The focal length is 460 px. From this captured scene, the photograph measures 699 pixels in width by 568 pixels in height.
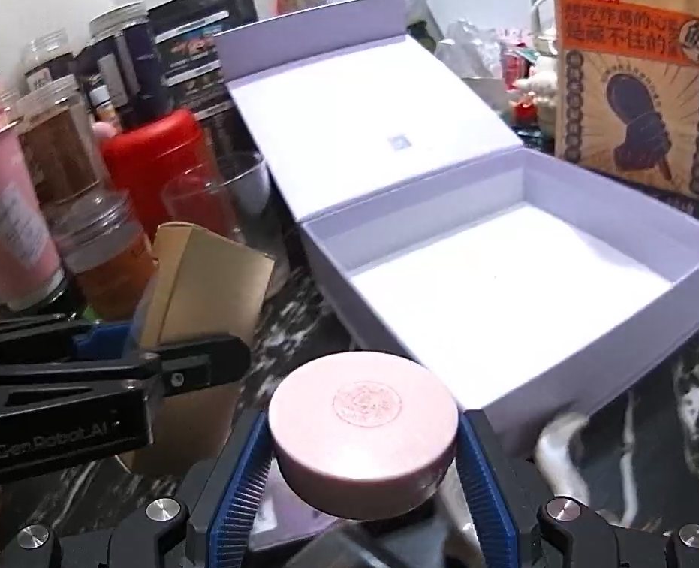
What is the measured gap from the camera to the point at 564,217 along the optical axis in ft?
1.23

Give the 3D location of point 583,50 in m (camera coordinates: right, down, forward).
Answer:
(0.182, -0.186, 0.298)

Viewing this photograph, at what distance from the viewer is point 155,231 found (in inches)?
15.72

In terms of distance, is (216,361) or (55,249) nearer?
(216,361)

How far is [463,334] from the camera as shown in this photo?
11.49 inches

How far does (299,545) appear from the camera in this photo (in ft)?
0.65

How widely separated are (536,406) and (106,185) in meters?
0.37

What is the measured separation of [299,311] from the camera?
14.08 inches

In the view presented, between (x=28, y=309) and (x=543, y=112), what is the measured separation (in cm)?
58.9

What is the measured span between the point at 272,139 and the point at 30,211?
218 mm

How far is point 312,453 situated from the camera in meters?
0.10

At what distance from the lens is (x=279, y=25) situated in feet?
1.41

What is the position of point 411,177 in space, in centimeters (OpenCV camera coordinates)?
(5.0, -8.7, 37.0)

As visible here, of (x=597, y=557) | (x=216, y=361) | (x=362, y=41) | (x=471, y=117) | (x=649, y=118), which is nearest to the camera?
(x=597, y=557)

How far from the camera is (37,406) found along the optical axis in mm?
94

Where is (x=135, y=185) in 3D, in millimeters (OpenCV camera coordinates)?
(-192, -88, 377)

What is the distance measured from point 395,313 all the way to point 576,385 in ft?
0.49

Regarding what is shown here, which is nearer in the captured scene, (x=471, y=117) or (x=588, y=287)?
(x=588, y=287)

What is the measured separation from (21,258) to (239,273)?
22.9 centimetres

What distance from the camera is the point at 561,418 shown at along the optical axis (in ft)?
0.64

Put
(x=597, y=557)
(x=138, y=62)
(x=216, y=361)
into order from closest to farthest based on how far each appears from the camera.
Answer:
(x=597, y=557), (x=216, y=361), (x=138, y=62)

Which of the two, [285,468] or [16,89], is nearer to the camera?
[285,468]

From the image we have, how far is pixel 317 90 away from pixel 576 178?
258 millimetres
